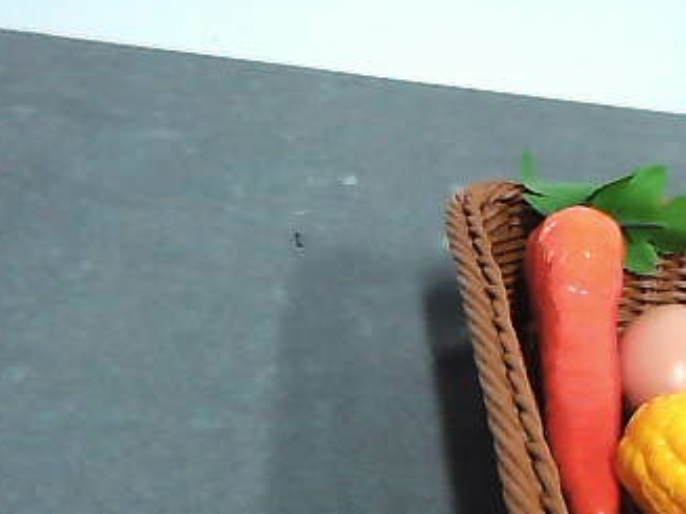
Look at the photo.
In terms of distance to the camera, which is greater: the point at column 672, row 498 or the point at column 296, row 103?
The point at column 296, row 103.
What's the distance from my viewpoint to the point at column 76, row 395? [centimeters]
35.2 cm.
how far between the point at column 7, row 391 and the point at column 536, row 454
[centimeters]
20.0 cm.
